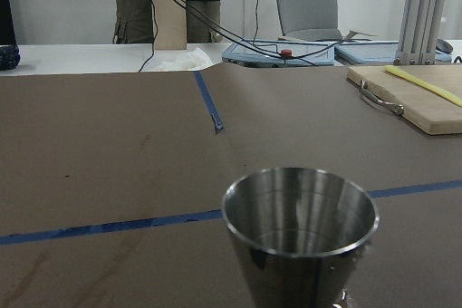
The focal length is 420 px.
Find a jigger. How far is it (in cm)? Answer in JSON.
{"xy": [300, 224], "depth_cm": 15.5}
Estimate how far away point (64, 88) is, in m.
0.58
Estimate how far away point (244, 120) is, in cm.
49.9
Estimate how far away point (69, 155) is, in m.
0.40
